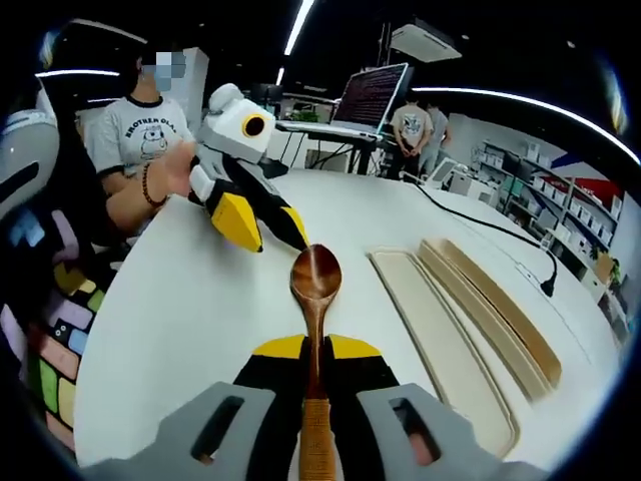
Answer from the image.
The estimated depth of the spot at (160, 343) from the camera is 9cm.
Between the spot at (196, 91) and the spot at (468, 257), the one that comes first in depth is the spot at (468, 257).
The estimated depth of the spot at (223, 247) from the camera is 19cm.
